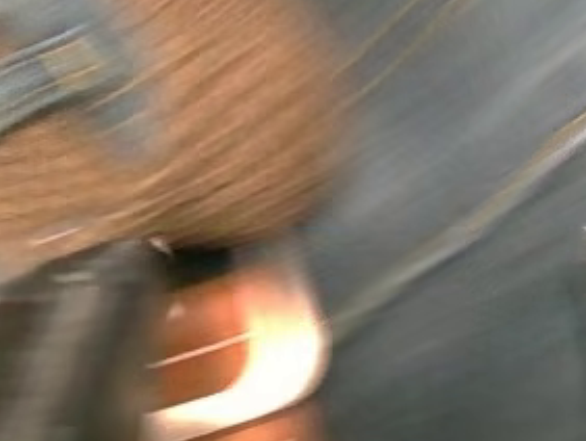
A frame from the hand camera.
Tell me the distance between the camera and the buckle at (x=285, y=356).
roughly 0.109 m
How far away from the viewer does the point at (x=185, y=209) sit?
roughly 0.100 m
Which has the larger distance to the camera, the point at (x=150, y=244) or the point at (x=551, y=283)?
the point at (x=551, y=283)
Which of these is closer to the viewer: the point at (x=119, y=321) or the point at (x=156, y=236)?
the point at (x=119, y=321)
0.05 m — is the point at (x=80, y=396) closer than that to the camera?
no
